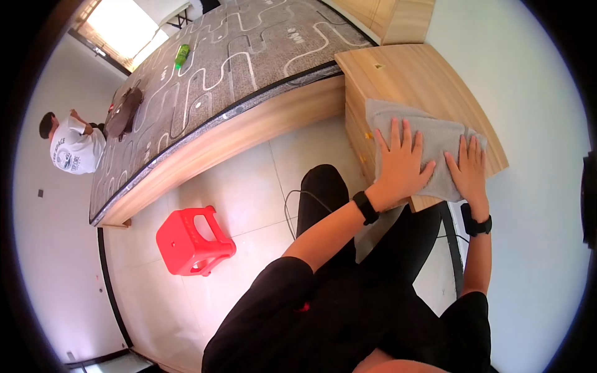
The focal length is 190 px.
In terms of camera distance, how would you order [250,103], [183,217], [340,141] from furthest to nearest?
[340,141], [183,217], [250,103]

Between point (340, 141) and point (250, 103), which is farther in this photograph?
point (340, 141)

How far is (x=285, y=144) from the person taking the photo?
928mm

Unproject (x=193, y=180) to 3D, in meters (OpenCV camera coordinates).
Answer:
(-0.660, -0.115, 0.995)

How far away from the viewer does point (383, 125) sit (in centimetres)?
34.7

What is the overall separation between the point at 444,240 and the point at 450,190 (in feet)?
1.839

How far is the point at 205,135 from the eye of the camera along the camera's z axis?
62.0cm

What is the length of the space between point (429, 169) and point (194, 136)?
27.09 inches

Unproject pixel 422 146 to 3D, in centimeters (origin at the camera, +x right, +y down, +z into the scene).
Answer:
(23.1, -10.7, 31.7)

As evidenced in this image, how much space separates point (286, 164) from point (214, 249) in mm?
544

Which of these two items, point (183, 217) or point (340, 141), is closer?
point (183, 217)

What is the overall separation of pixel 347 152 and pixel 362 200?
2.269ft

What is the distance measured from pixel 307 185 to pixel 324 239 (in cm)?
27.1

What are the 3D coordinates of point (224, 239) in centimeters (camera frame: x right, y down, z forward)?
(-38.8, 19.1, 85.3)

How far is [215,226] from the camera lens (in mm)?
856

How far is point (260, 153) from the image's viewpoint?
36.83 inches

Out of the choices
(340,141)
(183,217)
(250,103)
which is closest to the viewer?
(250,103)

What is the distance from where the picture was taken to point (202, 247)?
2.435ft

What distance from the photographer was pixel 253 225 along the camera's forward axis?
89.7cm

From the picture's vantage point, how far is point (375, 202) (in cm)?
31.4

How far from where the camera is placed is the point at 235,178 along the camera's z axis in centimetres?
95.0

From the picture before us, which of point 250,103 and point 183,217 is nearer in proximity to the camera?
point 250,103

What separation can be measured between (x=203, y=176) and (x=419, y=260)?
1115 mm
